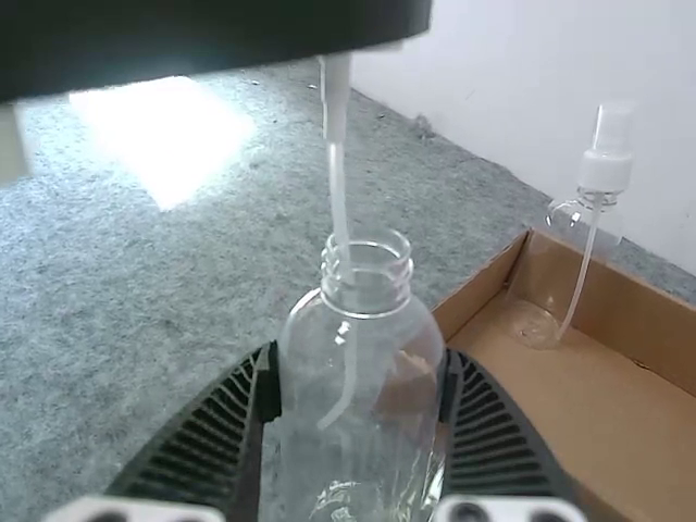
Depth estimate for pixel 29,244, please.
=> Maybe 32.1 centimetres.
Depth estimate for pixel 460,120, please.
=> Maybe 56.8 centimetres.
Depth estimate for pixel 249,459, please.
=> Maybe 9.7 centimetres.
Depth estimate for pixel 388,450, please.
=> Maybe 12.4 centimetres.
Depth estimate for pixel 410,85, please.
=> Maybe 59.3 centimetres.
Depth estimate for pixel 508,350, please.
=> Maybe 32.1 centimetres.
